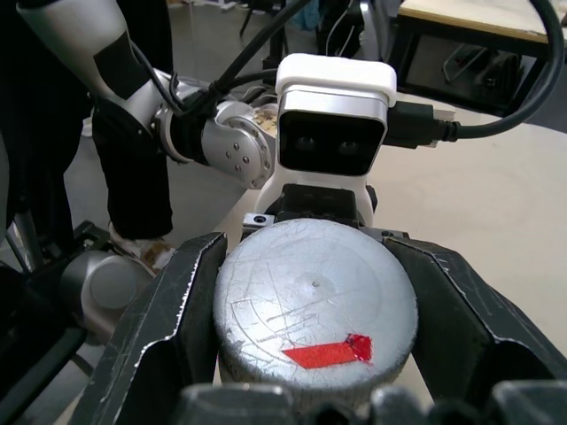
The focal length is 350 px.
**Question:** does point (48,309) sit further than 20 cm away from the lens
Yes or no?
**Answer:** yes

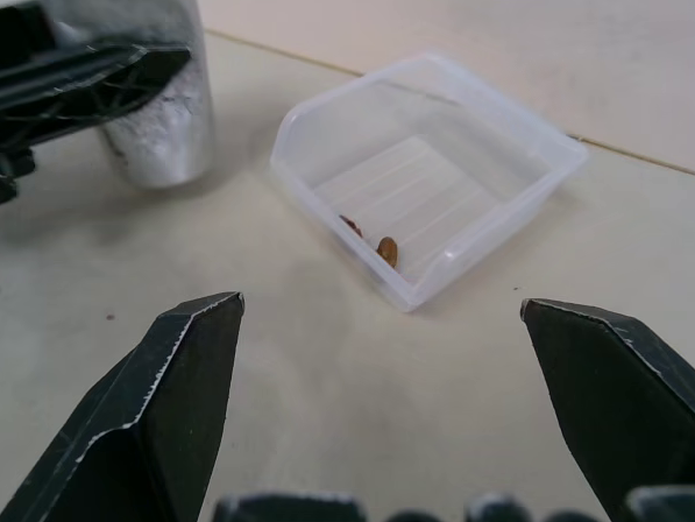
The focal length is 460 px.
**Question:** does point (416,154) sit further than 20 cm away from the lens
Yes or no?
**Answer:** yes

